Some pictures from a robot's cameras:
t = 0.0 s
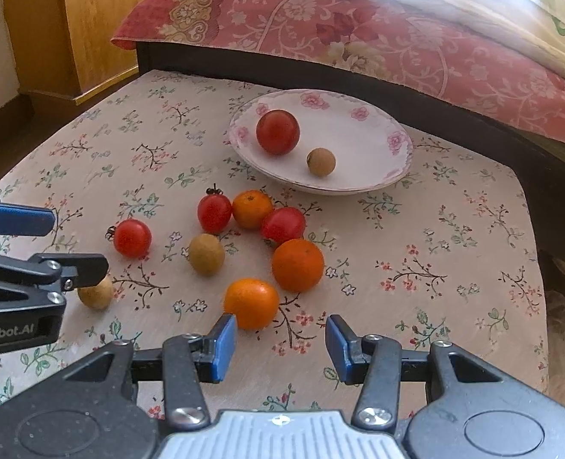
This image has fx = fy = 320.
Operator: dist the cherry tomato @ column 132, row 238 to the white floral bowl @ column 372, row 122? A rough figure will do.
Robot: ~274 millimetres
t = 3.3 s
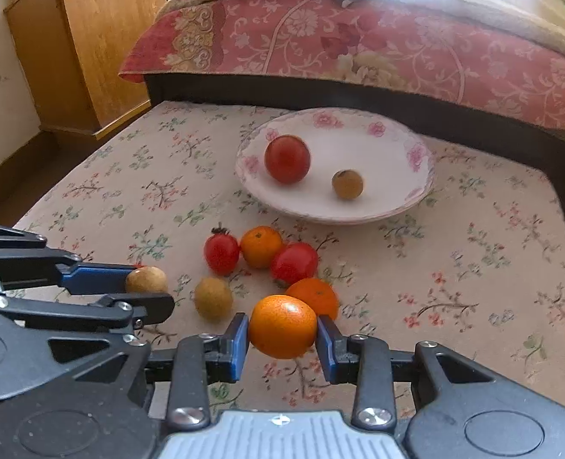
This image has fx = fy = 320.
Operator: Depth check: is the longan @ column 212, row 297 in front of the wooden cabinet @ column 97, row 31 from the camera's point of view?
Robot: yes
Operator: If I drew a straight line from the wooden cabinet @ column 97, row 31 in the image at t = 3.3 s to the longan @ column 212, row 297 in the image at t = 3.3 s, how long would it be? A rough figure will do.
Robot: ~817 millimetres
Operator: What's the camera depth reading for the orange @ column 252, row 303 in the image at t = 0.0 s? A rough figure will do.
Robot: ~182 millimetres
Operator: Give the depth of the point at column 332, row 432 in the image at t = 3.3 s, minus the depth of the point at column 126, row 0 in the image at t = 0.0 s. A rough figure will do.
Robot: -586 millimetres
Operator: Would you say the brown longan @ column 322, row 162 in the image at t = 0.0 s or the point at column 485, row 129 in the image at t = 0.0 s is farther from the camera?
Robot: the point at column 485, row 129 in the image at t = 0.0 s
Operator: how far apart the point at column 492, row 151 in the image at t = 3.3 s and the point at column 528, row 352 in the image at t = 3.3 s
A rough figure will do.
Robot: ~248 millimetres
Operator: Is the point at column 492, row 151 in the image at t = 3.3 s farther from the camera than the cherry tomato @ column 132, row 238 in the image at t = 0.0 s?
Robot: yes
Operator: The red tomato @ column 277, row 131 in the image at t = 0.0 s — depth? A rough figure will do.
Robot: ~283 millimetres
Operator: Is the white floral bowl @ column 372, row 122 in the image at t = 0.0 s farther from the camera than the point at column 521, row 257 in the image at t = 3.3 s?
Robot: yes
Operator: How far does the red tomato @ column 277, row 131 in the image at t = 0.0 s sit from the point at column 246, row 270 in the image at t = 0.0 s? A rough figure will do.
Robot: ~134 millimetres
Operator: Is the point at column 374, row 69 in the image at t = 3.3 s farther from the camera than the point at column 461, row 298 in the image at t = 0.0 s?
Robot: yes
